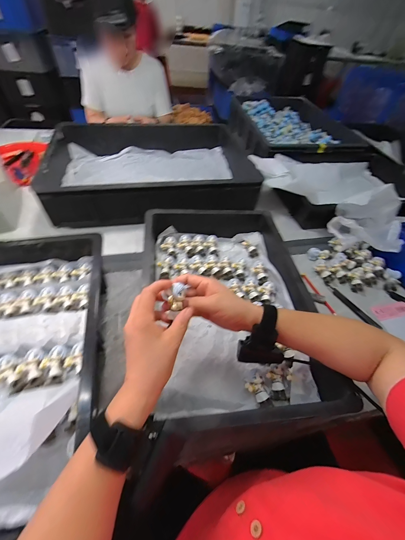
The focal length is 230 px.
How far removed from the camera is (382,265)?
546mm

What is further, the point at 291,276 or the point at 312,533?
the point at 291,276

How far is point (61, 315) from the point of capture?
41.7cm

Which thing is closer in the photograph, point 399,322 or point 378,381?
point 378,381

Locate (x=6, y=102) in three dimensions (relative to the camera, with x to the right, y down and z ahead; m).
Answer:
(-1.387, -1.187, 1.623)

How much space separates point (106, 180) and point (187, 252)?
397 mm

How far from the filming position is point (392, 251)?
0.520 m

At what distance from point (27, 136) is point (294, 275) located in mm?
1097

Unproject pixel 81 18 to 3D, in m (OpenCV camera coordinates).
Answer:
(-0.733, -1.531, 1.392)

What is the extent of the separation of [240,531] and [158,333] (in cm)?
20.7

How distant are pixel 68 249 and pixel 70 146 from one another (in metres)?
0.447

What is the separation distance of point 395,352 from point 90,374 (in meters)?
0.393

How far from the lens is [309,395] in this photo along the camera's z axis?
36.7 centimetres

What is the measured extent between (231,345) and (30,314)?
378 millimetres

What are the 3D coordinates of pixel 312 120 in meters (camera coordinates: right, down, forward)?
(0.455, -0.617, 0.945)

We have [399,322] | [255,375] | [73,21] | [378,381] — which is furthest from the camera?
[73,21]

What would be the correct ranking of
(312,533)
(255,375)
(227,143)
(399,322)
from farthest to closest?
(227,143)
(399,322)
(255,375)
(312,533)

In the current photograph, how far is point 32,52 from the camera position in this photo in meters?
1.535

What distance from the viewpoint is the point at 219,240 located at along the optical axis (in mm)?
621

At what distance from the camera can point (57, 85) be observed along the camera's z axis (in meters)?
1.677

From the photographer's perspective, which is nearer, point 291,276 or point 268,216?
point 291,276

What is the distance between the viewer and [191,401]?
1.215ft

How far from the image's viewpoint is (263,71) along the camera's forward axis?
5.108 feet
